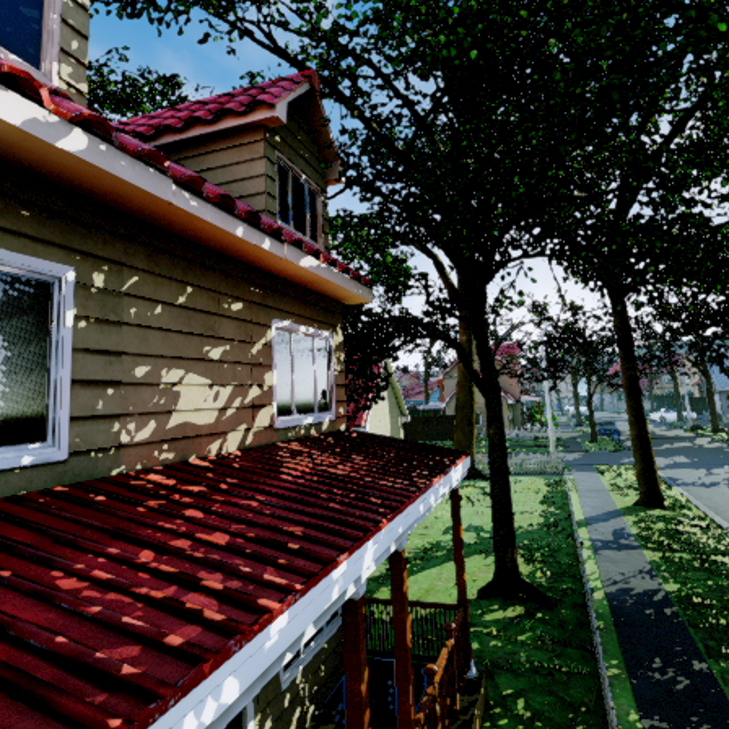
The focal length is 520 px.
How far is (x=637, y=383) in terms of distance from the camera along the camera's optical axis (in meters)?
20.5

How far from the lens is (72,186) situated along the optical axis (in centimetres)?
380

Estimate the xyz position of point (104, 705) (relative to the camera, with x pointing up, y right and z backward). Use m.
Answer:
(-1.06, -0.81, -1.75)

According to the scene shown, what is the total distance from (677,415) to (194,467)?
64.9 meters

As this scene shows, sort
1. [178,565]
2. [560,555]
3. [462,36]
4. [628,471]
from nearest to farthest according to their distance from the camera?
1. [178,565]
2. [462,36]
3. [560,555]
4. [628,471]

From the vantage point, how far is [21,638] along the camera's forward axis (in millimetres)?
1999

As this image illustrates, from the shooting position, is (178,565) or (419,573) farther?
(419,573)

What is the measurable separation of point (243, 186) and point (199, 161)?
86 cm

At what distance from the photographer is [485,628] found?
10362mm

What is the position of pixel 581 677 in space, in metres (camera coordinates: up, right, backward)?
(-4.83, 3.39, -8.64)

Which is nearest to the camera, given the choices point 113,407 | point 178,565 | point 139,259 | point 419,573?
point 178,565

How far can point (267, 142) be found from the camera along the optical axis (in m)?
6.85

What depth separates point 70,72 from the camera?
12.7 ft

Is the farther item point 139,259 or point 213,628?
point 139,259

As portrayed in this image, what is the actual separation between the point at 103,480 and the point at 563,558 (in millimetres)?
13305

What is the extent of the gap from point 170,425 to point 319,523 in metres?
1.85

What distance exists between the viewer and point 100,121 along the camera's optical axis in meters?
3.44

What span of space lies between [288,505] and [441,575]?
10428 millimetres

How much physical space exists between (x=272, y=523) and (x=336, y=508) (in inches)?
25.1

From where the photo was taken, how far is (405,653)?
16.5 feet

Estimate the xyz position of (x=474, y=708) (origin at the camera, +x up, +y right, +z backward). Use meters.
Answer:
(-4.38, 1.42, -7.19)

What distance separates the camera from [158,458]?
4.67 metres

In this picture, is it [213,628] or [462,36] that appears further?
[462,36]
